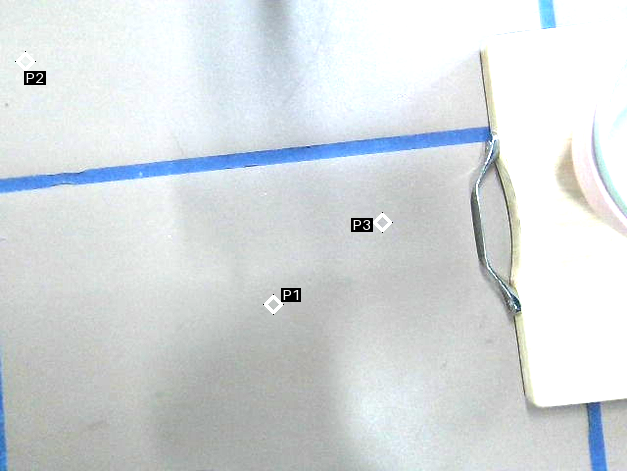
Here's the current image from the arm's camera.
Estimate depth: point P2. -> 0.324 meters.
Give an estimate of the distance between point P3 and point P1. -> 0.093 meters.
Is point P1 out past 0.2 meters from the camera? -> Yep.
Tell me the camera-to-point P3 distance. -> 0.308 meters.
